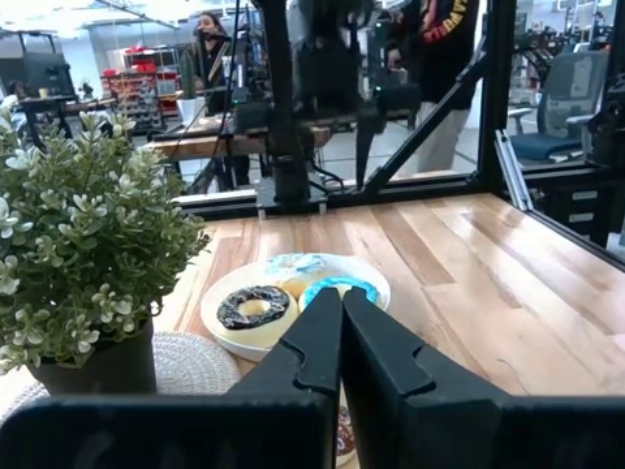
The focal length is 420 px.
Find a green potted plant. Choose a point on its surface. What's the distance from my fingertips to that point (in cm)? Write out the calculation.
Where the fingertips would meet: pixel (346, 312), depth: about 11.0 cm
Green potted plant: pixel (42, 248), depth: about 21.2 cm
Forward = object depth - fingertip depth = 21.2 - 11.0 = 10.2 cm
Right of the fingertips: about -14.4 cm
Down from the fingertips: about -1.4 cm
Straight-line distance = sqrt(forward^2 + right^2 + down^2) = sqrt(10.2^2 + (-14.4)^2 + (-1.4)^2) = 17.7 cm
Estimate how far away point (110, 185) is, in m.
0.24
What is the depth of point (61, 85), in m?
3.65
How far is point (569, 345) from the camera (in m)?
0.36
